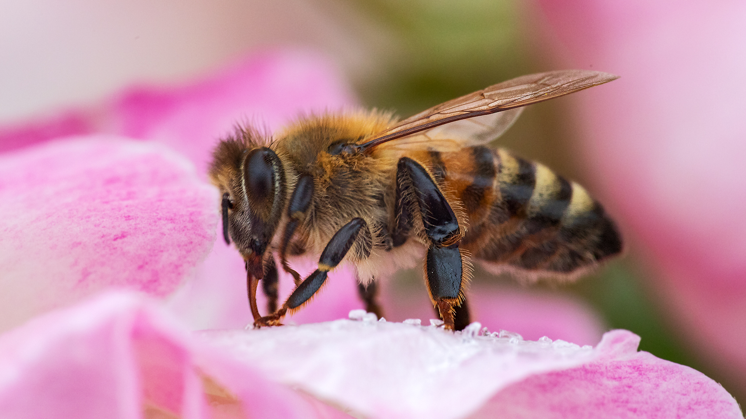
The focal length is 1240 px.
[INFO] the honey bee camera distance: 3.8 centimeters
